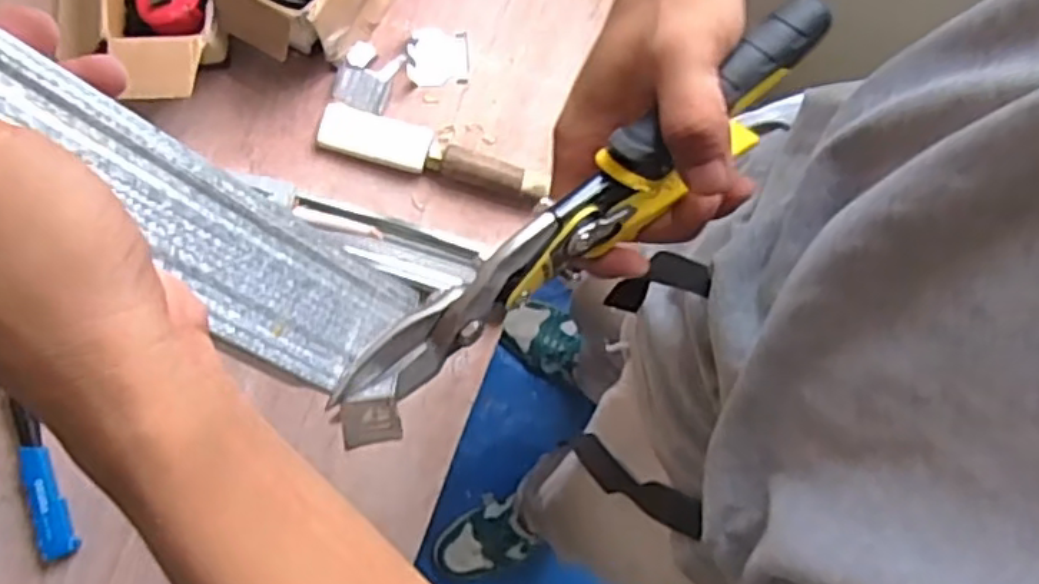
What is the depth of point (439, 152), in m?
0.765
